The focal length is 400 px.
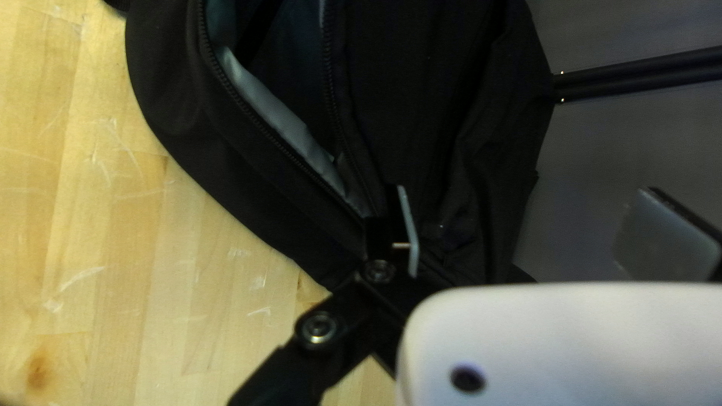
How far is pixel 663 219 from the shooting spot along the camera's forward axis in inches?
5.07

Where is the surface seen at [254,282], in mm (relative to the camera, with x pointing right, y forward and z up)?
(-78, 306, -65)

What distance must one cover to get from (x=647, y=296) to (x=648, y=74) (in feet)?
2.190

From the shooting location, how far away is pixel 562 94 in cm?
65.8

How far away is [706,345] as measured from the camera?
0.068m

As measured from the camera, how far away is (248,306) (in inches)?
11.95

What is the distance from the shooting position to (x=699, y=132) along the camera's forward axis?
0.549 m

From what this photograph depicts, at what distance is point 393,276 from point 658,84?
67.8 centimetres

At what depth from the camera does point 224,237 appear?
0.953 feet

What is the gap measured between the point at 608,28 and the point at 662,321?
0.703 meters

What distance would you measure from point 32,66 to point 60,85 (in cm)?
1.5

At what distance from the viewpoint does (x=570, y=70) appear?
65.5 cm

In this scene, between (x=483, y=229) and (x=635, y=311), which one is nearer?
(x=635, y=311)

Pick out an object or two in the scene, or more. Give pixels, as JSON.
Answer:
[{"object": "toothed black zip", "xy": [259, 121]}]

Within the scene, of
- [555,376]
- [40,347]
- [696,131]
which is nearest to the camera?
[555,376]

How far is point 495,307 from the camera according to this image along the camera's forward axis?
2.96 inches

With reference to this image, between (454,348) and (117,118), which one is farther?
(117,118)

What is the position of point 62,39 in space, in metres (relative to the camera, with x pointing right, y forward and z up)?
(-0.169, 0.229, 0.093)
